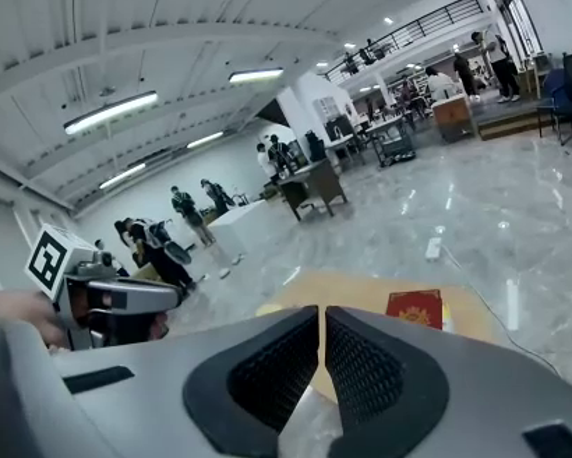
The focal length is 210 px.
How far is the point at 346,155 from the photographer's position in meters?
4.493

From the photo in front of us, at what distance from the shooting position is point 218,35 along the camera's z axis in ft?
5.945

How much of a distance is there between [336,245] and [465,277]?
128.1 cm

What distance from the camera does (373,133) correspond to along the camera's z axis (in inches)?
141.17

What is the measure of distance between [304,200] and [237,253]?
1.390m

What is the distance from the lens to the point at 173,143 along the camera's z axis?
15.171 feet

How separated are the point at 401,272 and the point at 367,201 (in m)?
1.478

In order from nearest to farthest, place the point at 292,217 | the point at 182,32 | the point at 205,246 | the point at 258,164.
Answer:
1. the point at 182,32
2. the point at 292,217
3. the point at 205,246
4. the point at 258,164

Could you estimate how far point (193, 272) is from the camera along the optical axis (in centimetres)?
378.5

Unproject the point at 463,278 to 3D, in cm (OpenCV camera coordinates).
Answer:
(102.2, 32.5, 97.0)

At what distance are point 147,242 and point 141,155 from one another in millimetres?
2632

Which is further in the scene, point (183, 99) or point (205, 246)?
point (205, 246)

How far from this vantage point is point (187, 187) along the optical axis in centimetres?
525.2

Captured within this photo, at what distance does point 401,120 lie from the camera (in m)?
3.337

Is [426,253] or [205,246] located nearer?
[426,253]

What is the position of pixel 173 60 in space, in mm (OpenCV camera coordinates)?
(-1523, -2049, 2094)

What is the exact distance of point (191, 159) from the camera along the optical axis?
17.256 feet

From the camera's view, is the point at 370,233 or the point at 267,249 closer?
the point at 370,233

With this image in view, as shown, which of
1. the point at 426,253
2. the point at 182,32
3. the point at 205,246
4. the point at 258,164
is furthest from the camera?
the point at 258,164

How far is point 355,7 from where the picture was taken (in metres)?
2.217

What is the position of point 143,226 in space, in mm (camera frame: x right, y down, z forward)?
(-1986, 10, 2741)

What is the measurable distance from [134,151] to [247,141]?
2.974m

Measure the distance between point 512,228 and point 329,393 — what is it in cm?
152.5
